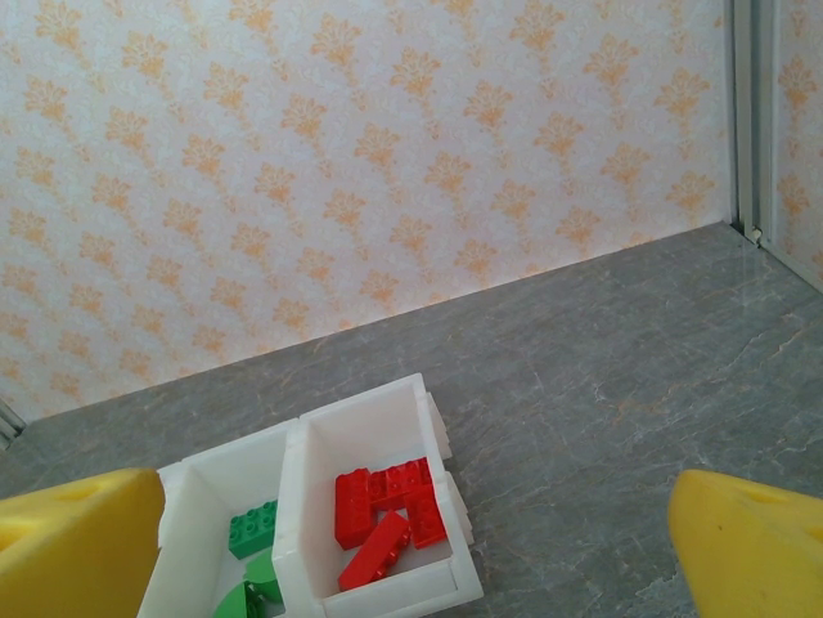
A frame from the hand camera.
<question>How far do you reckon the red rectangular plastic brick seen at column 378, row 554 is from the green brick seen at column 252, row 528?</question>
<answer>0.141m.</answer>
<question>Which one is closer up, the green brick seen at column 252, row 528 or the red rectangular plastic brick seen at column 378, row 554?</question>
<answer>The red rectangular plastic brick.</answer>
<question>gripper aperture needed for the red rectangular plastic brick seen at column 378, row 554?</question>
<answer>0.026m.</answer>
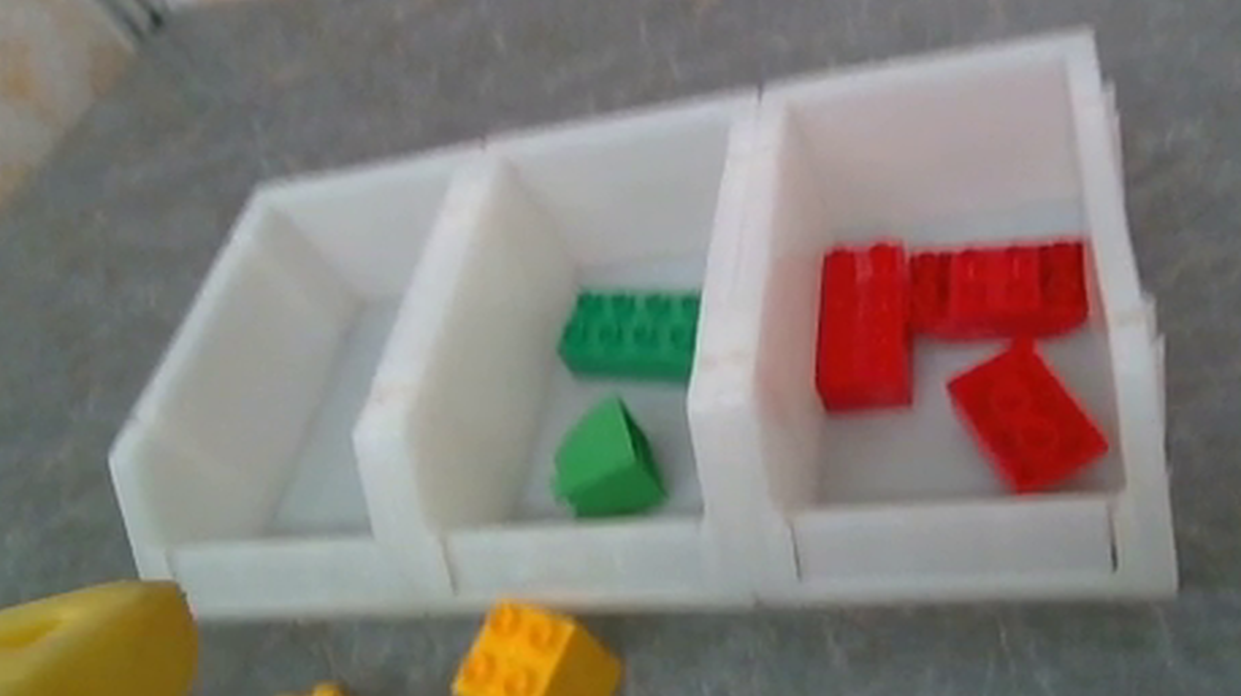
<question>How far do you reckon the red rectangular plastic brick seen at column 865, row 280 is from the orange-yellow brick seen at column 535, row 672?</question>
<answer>0.177m.</answer>
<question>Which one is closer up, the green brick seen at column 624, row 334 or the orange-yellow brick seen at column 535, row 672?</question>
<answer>The orange-yellow brick.</answer>
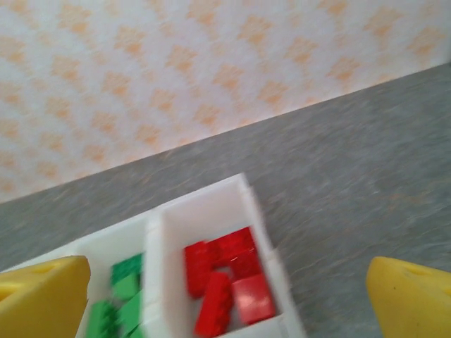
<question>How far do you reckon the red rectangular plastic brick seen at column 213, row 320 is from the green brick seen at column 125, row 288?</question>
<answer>0.128m.</answer>
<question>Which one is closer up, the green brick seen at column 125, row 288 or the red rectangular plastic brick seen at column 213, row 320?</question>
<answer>The red rectangular plastic brick.</answer>
